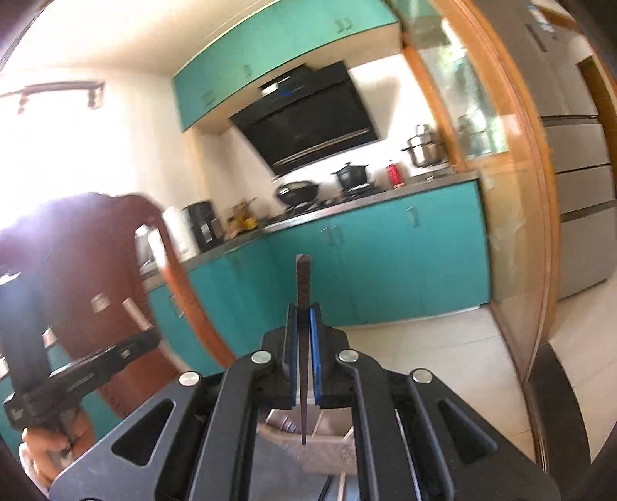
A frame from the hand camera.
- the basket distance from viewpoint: 25.0 centimetres
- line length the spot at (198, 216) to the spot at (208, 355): 79.5 centimetres
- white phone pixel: not in the image
